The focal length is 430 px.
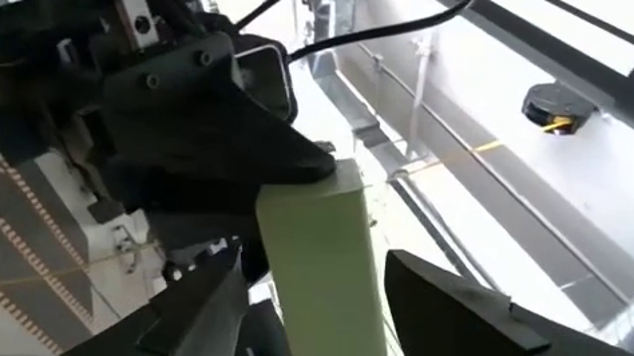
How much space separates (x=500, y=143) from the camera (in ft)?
10.265

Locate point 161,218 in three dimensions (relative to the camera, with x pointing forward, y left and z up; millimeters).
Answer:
(165, 62, -16)

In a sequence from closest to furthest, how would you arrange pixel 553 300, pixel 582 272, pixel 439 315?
pixel 439 315 < pixel 582 272 < pixel 553 300

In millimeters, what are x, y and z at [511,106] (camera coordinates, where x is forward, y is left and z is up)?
(2900, -1243, 458)

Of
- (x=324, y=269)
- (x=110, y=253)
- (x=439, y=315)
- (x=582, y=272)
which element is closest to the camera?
(x=439, y=315)

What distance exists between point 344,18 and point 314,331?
14.388ft

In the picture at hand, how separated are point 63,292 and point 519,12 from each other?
11.099 ft

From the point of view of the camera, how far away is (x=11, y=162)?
0.763 feet

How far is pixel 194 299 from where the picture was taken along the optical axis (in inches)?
2.87

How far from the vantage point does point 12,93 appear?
0.794 feet

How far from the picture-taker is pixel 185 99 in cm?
15.9

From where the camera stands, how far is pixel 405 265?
9.8 cm

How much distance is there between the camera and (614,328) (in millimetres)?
2094

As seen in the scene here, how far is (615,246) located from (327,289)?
2994 mm

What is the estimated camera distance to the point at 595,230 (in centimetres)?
265.2

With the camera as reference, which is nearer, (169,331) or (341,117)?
(169,331)

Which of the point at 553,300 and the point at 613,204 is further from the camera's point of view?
the point at 553,300

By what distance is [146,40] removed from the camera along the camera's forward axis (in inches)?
6.17

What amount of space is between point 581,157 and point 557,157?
0.163 meters

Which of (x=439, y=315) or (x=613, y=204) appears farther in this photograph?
(x=613, y=204)

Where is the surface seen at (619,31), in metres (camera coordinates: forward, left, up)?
(1.278, -0.836, 0.405)

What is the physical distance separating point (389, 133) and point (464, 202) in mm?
1049

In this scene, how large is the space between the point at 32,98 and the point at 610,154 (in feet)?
9.007
